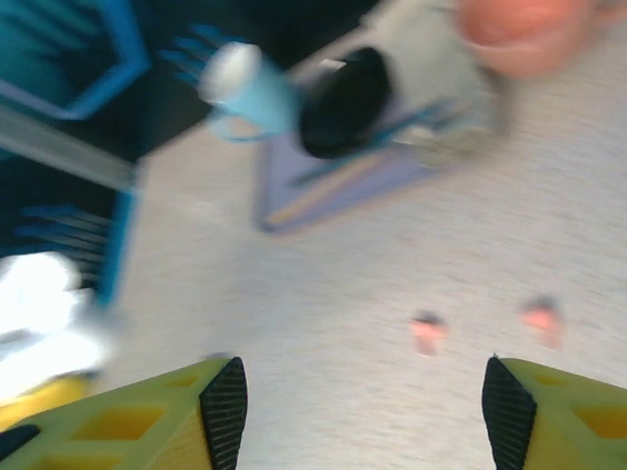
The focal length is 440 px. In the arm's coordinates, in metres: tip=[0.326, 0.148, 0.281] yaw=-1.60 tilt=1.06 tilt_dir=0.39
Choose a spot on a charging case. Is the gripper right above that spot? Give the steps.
Charging case: at (39, 303)
Spot straight below the gripper: (602, 417)
Gap right in the image ~ -0.137 m
Gap up in the image ~ 0.035 m
Image right, in the arm's axes = (cos(yaw), sin(yaw)) = (cos(-1.60), sin(-1.60)) = (-0.029, -1.000)
Image up, in the arm's axes = (-sin(yaw), cos(yaw)) = (1.000, -0.029)
Move = gap right * image right + gap up * image up = -0.137 * (-0.029, -1.000) + 0.035 * (1.000, -0.029) = (0.039, 0.136) m
Goal = tip + move = (0.326, 0.148) + (0.039, 0.136) = (0.365, 0.284) m
Length of the move = sqrt(0.039**2 + 0.136**2) = 0.141 m
Lined up (within 0.02 m)? 0.141 >= 0.02, so no
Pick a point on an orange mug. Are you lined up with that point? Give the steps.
Orange mug: at (534, 5)
Spot straight below the gripper: (602, 417)
Gap right in the image ~ 0.031 m, ignoring height (the point only appears left of the landing spot because of the viewpoint)
Gap up in the image ~ 0.343 m
Image right, in the arm's axes = (cos(yaw), sin(yaw)) = (cos(-1.60), sin(-1.60)) = (-0.029, -1.000)
Image up, in the arm's axes = (-sin(yaw), cos(yaw)) = (1.000, -0.029)
Move = gap right * image right + gap up * image up = 0.031 * (-0.029, -1.000) + 0.343 * (1.000, -0.029) = (0.342, -0.041) m
Goal = tip + move = (0.326, 0.148) + (0.342, -0.041) = (0.668, 0.107) m
Length of the move = sqrt(0.342**2 + (-0.041)**2) = 0.344 m
Lined up (within 0.02 m)? 0.344 >= 0.02, so no
